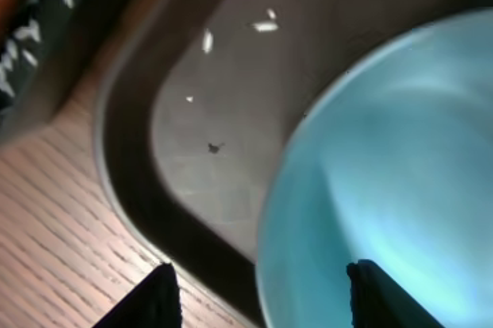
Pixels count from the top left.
**Determine how far the end effector tips are from the light blue bowl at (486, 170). Reply in plain English.**
From the end effector fingertips to the light blue bowl it is 8.7 cm.

